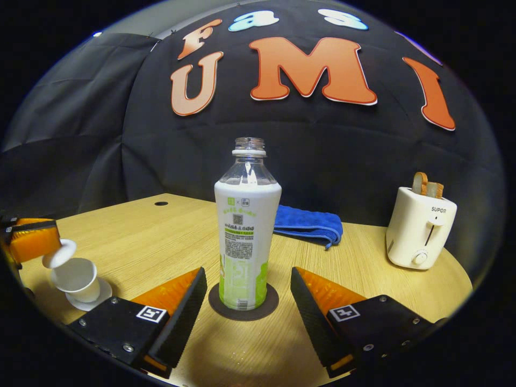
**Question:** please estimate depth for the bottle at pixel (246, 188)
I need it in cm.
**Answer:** 11.9 centimetres

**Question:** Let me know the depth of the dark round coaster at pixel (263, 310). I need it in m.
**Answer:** 0.158 metres

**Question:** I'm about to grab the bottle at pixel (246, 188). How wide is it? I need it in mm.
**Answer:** 45 millimetres

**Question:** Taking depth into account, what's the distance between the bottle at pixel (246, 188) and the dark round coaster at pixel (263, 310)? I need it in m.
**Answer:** 0.162 metres

